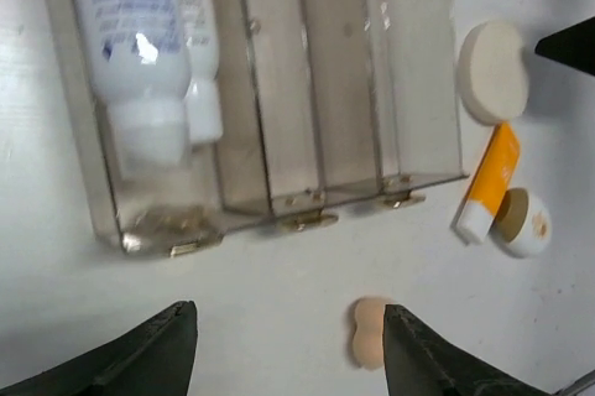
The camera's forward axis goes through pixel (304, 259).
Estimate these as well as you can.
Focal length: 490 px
In cm, what are the coordinates of the orange-white tube in a camera-aligned frame (x right, y down, z forward) whose origin is the gripper's fingertip point?
(18.4, -10.5, 29.3)
